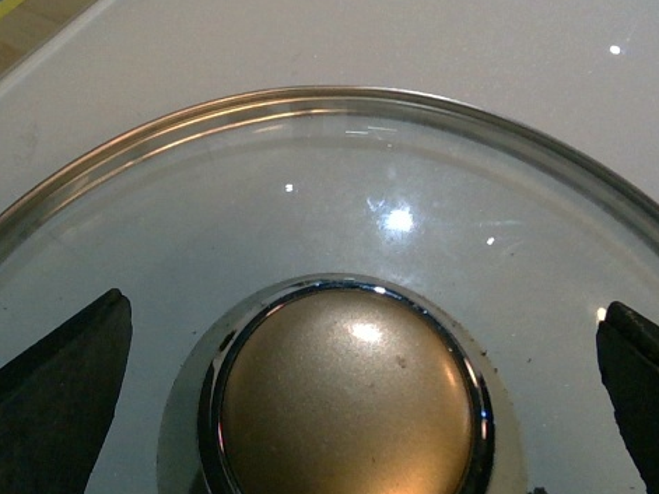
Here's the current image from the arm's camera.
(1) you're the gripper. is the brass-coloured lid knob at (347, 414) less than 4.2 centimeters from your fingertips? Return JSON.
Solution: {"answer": true}
